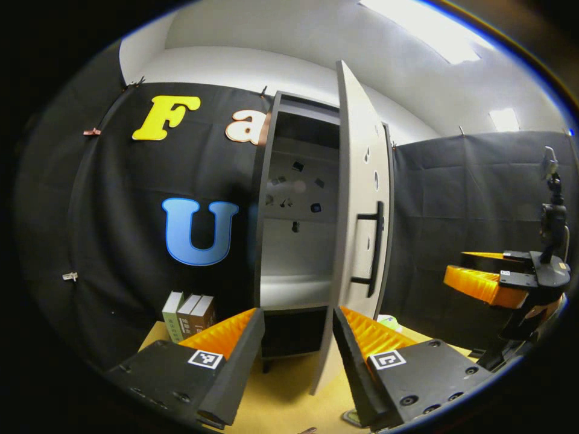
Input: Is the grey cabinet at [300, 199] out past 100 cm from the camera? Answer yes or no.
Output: no
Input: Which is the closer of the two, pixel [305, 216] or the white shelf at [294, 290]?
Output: That would be the white shelf at [294, 290].
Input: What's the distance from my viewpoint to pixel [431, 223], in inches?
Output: Roughly 38.3 in.
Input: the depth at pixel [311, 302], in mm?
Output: That's 443 mm.
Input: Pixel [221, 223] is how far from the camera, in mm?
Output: Depth: 808 mm.
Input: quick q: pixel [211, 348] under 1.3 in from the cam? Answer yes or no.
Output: no
